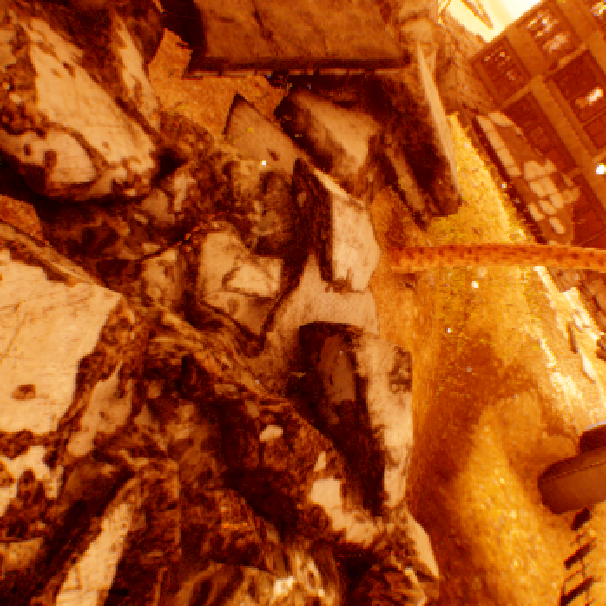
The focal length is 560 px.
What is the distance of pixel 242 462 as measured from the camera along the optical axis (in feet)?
15.0

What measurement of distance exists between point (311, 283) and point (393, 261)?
140 inches

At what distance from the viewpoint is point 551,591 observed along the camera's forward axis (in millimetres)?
14754

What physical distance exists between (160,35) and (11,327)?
5.81 m

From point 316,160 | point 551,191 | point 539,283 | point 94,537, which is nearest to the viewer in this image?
point 94,537

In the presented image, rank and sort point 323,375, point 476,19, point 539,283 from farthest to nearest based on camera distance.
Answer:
point 476,19, point 539,283, point 323,375

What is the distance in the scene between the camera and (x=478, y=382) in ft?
51.7

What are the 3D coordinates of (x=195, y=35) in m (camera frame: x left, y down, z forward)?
(1.48, -3.73, 7.80)

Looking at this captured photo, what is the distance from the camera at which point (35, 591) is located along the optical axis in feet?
10.9

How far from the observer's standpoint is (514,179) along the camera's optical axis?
24.9 meters

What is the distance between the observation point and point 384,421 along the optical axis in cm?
588

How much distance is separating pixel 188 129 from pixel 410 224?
555cm

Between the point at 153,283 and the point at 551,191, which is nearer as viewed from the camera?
the point at 153,283

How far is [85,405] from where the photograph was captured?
371cm

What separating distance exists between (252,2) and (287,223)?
3.66m

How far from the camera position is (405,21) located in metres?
15.8

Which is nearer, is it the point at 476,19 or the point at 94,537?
the point at 94,537

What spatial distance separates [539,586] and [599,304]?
17.3 m

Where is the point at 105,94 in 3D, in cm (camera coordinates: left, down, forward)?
(204, -216, 585)

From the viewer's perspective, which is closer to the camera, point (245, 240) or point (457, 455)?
point (245, 240)

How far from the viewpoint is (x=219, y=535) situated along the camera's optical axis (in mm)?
4118

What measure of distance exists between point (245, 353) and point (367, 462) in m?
1.78

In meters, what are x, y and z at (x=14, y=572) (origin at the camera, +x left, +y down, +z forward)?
(1.70, 1.59, 3.35)
